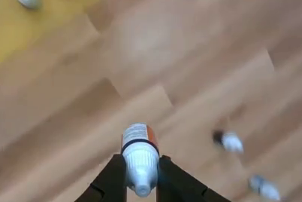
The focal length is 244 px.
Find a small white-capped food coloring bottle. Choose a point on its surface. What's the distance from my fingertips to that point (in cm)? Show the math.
Where the fingertips would meet: at (147, 170), depth ~ 11.0 cm
Small white-capped food coloring bottle: at (139, 156), depth ~ 10.0 cm
Forward = object depth - fingertip depth = 10.0 - 11.0 = -1.0 cm
Right of the fingertips ~ -0.4 cm
Down from the fingertips ~ -0.7 cm
Distance = sqrt(forward**2 + right**2 + down**2) = sqrt((-1.0)**2 + (-0.4)**2 + (-0.7)**2) = 1.3 cm
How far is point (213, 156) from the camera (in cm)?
34.2
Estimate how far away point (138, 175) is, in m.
0.095
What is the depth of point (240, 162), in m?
0.352
